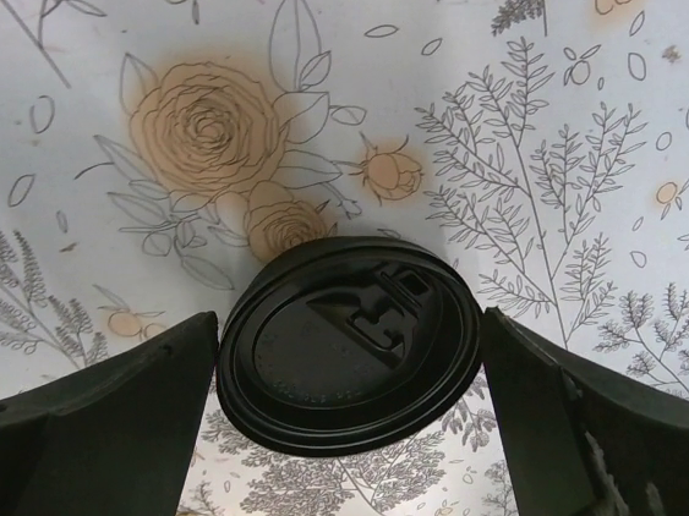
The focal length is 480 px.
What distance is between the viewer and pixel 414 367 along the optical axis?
0.180 meters

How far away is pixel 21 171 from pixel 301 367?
0.105 m

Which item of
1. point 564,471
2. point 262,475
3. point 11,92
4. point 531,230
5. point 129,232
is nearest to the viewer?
point 564,471

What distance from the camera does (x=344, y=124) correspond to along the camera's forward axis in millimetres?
143

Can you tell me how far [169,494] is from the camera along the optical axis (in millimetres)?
112

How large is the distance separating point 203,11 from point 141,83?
0.025m

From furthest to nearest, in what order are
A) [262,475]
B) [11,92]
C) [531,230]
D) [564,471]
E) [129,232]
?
[262,475] → [531,230] → [129,232] → [11,92] → [564,471]

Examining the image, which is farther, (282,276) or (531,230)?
(531,230)

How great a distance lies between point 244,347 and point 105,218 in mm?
59

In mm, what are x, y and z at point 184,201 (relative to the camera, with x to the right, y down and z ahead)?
(-49, -17, 148)

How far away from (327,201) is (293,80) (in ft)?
0.129

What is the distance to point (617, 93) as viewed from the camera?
150 mm

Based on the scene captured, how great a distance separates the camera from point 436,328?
0.567 ft

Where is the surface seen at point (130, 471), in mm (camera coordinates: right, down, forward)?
(-41, 41, 93)

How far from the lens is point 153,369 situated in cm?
10.3

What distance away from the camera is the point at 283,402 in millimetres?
178

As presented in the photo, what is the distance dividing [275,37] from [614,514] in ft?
0.417

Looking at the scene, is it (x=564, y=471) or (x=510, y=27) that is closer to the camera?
(x=564, y=471)

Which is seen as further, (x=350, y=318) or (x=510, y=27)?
(x=350, y=318)

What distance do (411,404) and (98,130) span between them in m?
0.138

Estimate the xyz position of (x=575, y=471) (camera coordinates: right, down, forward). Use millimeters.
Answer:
(42, 39, 86)

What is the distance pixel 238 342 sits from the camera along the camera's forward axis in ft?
0.505

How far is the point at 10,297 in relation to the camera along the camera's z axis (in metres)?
0.158
